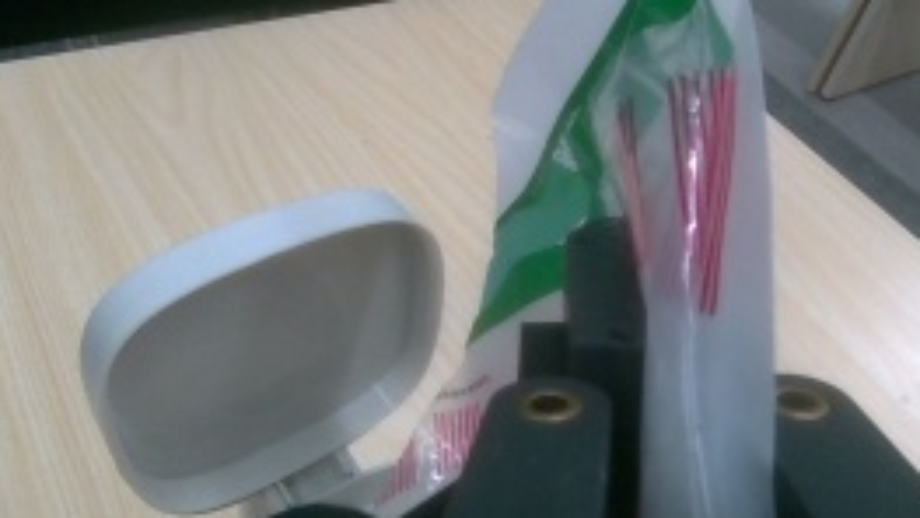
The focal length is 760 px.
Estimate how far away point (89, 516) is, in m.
0.265
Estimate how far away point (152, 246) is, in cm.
34.8
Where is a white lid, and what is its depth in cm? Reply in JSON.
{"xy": [260, 341], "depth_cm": 15.6}
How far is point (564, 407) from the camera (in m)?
0.074
